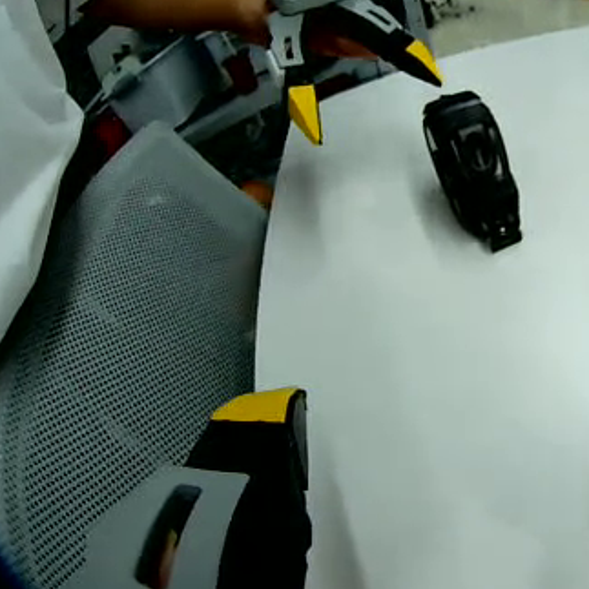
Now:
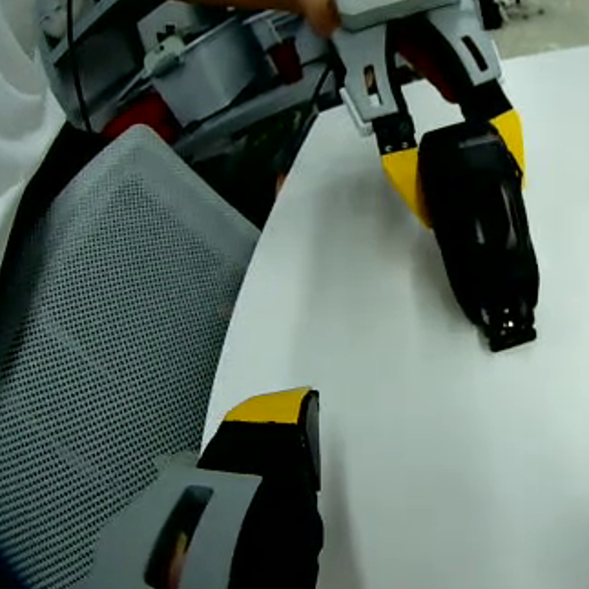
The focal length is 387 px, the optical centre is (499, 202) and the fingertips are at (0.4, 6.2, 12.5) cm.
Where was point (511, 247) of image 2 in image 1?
[498, 175]
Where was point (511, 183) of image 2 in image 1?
[493, 131]
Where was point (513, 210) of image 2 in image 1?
[498, 148]
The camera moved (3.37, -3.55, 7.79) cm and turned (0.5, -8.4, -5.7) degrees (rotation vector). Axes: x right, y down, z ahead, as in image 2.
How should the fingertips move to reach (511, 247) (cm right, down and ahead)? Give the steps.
In image 1: (498, 175)
Lens distortion: small
With the camera's turn undone = (498, 175) rotated by (-0.5, 8.4, 5.7) degrees = (558, 181)
Shift in y = 181 - 247 = -66 px
Pixels from centre = 181 - 202 = -21 px
Depth = (focal length * move down - pixels from centre * move ahead) / shift = (387 * (-3.55) - (-21) * 7.79) / (-66) = (-1373.85 - (-163.59)) / (-66) = -1210.26 / (-66) = 18.3 cm
Right of the camera = (x - centre x) * depth / focal length = (511 - 499) * 18.3 / 387 = 0.6 cm
Down from the camera = (y - centre y) * depth / focal length = (247 - 202) * 18.3 / 387 = 2.1 cm
Offset = (right, down, depth) - fingertips = (0.6, 2.1, 18.3) - (0.4, 6.2, 12.5) = (0.2, -4.1, 5.8) cm
Between the fingers? no
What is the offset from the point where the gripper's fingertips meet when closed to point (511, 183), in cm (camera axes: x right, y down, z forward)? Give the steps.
In image 1: (493, 131)
Lens distortion: small
With the camera's turn undone = (493, 131) rotated by (-0.5, 8.4, 5.7) degrees = (557, 136)
Shift in y = 136 - 183 = -47 px
Pixels from centre = 136 - 202 = -66 px
Depth = (focal length * move down - pixels from centre * move ahead) / shift = (387 * (-3.55) - (-66) * 7.79) / (-47) = (-1373.85 - (-514.14)) / (-47) = -859.71 / (-47) = 18.3 cm
Right of the camera = (x - centre x) * depth / focal length = (511 - 499) * 18.3 / 387 = 0.6 cm
Down from the camera = (y - centre y) * depth / focal length = (183 - 202) * 18.3 / 387 = -0.9 cm
Offset = (right, down, depth) - fingertips = (0.6, -0.9, 18.3) - (0.4, 6.2, 12.5) = (0.2, -7.1, 5.8) cm
Between the fingers? no
